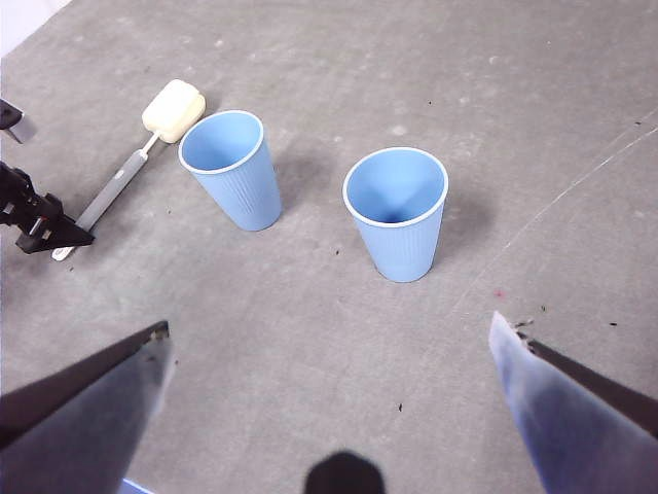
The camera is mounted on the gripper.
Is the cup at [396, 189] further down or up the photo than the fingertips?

up

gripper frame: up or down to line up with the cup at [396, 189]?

down

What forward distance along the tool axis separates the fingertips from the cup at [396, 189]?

29.1cm

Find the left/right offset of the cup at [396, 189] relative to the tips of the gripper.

5.4cm right

